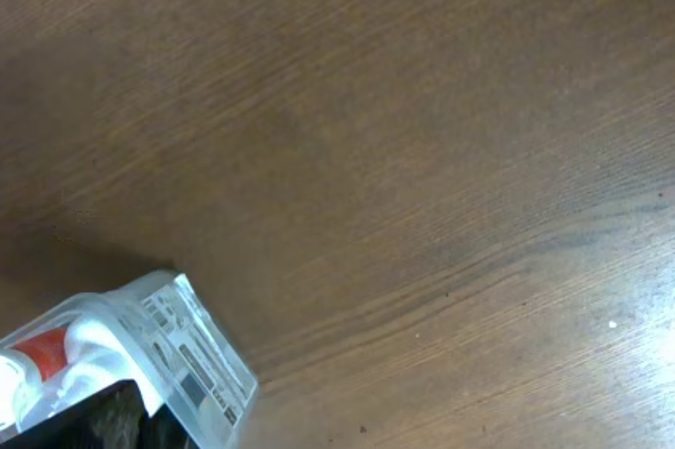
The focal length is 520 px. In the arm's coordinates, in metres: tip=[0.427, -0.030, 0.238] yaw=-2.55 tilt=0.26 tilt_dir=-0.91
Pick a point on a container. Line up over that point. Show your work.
Container: pixel (152, 312)
Going straight down, the gripper lands at: (404, 209)
Gap right in the picture ≈ -0.137 m
Gap up in the picture ≈ -0.048 m
Picture right, in the arm's axes = (cos(yaw), sin(yaw)) = (cos(-2.55), sin(-2.55)) = (-0.830, -0.558)
Picture up, in the arm's axes = (-sin(yaw), cos(yaw)) = (0.558, -0.830)
Move = gap right × picture right + gap up × picture up = -0.137 × (-0.830, -0.558) + (-0.048) × (0.558, -0.830) = (0.087, 0.116) m
Target = tip + move = (0.427, -0.030) + (0.087, 0.116) = (0.514, 0.086) m
Distance to move = √(0.087² + 0.116²) = 0.145 m
Lined up before the move (within 0.02 m)? 0.145 ≥ 0.02, so no
